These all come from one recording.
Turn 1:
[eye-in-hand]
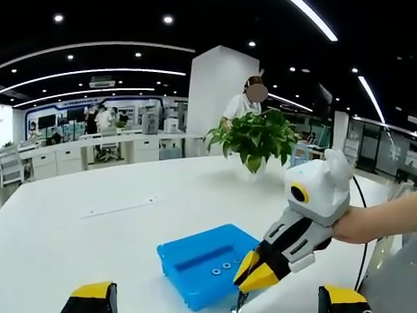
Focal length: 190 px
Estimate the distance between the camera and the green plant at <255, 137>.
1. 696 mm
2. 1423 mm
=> 1
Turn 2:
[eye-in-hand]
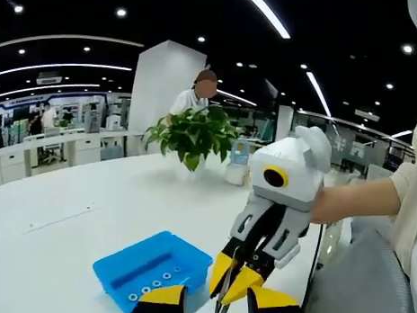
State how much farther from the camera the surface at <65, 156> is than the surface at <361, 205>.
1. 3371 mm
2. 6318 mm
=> 1
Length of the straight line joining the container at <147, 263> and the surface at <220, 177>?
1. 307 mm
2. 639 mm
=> 2
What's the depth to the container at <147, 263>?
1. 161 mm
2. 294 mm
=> 2
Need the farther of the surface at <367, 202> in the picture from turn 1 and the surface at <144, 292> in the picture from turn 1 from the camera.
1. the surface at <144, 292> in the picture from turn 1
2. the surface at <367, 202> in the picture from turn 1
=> 2
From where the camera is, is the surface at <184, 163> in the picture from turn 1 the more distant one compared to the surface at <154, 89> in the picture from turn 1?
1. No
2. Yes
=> 1
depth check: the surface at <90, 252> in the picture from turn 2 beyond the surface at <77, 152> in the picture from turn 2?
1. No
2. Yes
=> 1
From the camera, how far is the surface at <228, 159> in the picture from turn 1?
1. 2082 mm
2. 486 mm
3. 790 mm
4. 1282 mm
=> 4
